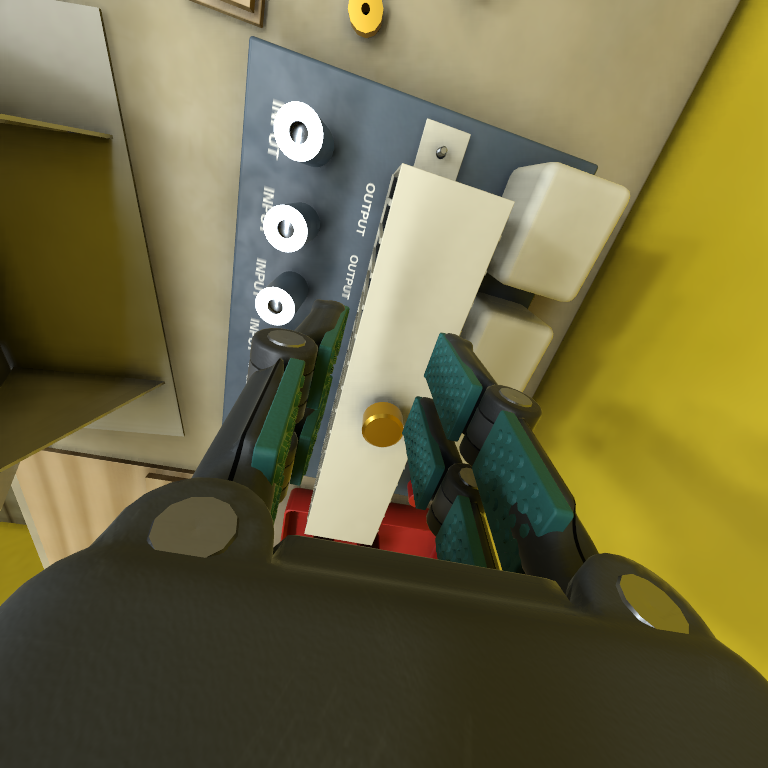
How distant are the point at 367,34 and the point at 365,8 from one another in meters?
0.018

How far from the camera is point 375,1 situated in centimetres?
25.9

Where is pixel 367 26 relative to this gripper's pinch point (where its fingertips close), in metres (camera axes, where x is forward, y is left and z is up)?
(0.137, 0.011, 0.280)

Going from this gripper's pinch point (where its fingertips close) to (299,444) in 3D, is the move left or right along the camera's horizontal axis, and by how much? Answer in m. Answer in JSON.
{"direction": "left", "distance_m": 0.024}

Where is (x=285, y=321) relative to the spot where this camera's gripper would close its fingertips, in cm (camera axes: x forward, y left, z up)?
(14.8, 7.7, 5.5)

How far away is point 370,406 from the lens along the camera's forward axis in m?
0.235

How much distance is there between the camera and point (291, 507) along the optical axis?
486 mm

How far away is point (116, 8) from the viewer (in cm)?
27.0

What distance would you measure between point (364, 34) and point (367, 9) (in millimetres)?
18

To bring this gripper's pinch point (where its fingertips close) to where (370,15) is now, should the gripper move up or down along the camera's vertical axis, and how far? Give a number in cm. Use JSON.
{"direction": "up", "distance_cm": 28.6}

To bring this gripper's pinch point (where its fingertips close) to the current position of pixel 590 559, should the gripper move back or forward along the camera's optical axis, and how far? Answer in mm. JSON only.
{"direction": "back", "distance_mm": 80}

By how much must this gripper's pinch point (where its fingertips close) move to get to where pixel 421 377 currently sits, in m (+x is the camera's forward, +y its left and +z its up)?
(0.108, -0.028, 0.009)

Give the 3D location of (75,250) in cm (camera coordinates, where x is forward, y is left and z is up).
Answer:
(35.3, 31.6, 13.7)

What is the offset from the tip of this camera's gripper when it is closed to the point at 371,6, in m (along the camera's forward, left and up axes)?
(0.131, 0.007, 0.290)

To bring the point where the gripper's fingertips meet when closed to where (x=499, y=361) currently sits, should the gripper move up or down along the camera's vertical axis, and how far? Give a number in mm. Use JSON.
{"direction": "up", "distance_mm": 23}

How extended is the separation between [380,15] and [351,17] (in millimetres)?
22

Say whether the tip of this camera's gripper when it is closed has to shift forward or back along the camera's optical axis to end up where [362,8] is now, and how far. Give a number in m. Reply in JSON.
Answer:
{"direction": "forward", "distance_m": 0.136}

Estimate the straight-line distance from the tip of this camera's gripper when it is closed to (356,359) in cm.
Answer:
10.4

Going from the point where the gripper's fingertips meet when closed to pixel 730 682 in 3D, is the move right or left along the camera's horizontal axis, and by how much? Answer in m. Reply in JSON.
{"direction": "right", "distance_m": 0.038}

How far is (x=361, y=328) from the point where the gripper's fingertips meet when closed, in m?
0.099
